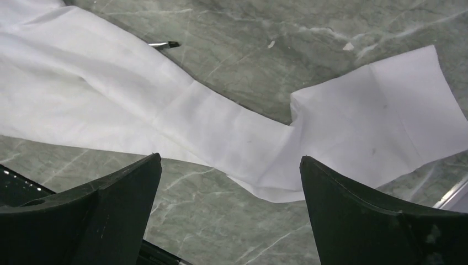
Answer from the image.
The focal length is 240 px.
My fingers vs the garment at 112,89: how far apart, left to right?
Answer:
Left 0.109 m.
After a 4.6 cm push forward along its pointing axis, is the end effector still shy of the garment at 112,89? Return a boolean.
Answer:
True
